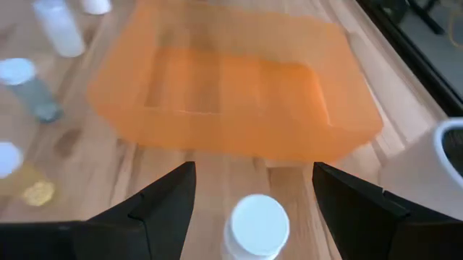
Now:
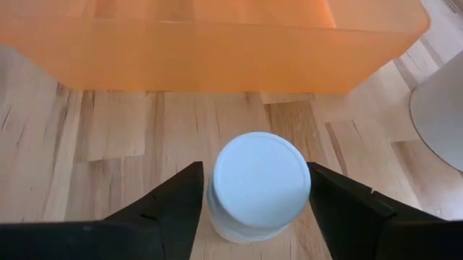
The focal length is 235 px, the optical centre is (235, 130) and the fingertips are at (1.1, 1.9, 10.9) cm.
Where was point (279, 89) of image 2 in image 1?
[279, 156]
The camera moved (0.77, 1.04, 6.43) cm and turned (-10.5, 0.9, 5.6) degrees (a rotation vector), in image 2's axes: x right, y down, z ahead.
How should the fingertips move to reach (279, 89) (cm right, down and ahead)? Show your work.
Match in image 1: (279, 156)
Lens distortion: small
With the camera's turn undone = (279, 156) rotated by (10.5, -0.9, -5.6) degrees = (275, 109)
Disparity in y = 109 - 89 = 20 px
Pixels from centre = 109 - 130 = -21 px
Depth = (focal length * move down - pixels from centre * move ahead) / disparity = (235 * 1.04 - (-21) * 6.43) / 20 = (244.4 - (-135.03)) / 20 = 379.43 / 20 = 19.0 cm
Right of the camera = (x - centre x) * depth / focal length = (279 - 235) * 19.0 / 235 = 3.6 cm
Down from the camera = (y - centre y) * depth / focal length = (89 - 130) * 19.0 / 235 = -3.3 cm
From the fingertips = (right, down, depth) - fingertips = (3.6, -3.3, 19.0) - (1.1, 1.9, 10.9) = (2.5, -5.2, 8.1) cm
Between the fingers? no
